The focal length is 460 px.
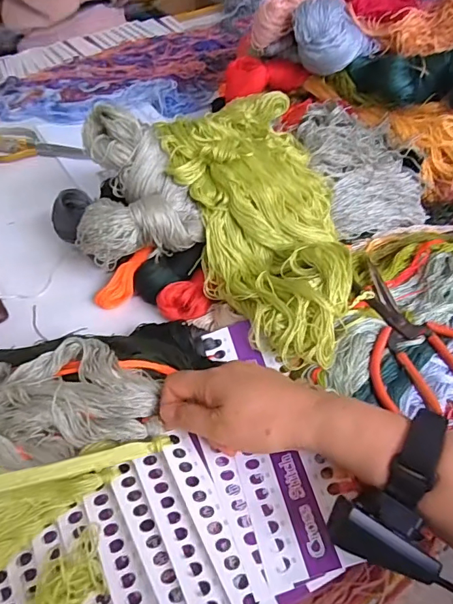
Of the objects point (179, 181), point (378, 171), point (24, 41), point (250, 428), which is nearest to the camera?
point (250, 428)

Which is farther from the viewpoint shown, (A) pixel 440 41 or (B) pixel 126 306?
(A) pixel 440 41

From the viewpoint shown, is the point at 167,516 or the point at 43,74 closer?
the point at 167,516

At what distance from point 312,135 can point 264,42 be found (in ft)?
0.66

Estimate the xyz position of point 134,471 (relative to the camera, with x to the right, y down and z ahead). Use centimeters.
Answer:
(-7.6, 14.0, 38.0)

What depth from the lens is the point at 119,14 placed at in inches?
50.22

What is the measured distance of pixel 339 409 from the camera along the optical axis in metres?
0.33

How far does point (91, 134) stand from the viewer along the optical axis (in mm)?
539

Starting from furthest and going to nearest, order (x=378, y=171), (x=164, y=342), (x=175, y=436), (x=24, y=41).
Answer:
(x=24, y=41) → (x=378, y=171) → (x=164, y=342) → (x=175, y=436)

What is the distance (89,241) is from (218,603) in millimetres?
361

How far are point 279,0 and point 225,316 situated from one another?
0.48 metres

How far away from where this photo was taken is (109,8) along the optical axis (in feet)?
4.05

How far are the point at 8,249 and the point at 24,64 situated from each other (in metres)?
0.58

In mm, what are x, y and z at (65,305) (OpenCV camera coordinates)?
(-199, 4, 568)

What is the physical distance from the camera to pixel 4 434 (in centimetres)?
37.7

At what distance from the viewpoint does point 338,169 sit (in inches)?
22.93

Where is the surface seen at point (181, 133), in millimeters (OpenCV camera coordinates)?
(-54, -202, 548)

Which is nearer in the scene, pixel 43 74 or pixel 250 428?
pixel 250 428

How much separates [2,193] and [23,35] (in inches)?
26.83

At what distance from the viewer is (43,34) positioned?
1.15 meters

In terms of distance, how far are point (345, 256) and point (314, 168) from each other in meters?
0.15

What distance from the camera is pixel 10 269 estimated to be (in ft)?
2.00

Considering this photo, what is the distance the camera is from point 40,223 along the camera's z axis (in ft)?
2.22
